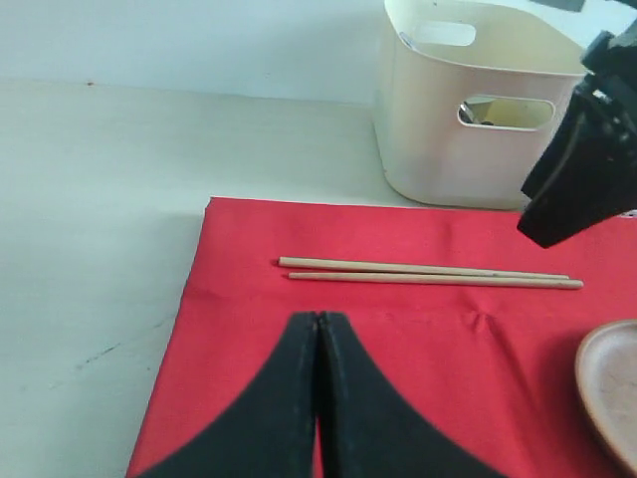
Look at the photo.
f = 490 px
Along where the gripper points, the separation between its tips and the chopsticks at (428, 272) is 243mm.
The side-to-side move that centers the gripper on the chopsticks at (428, 272) is 85mm right.
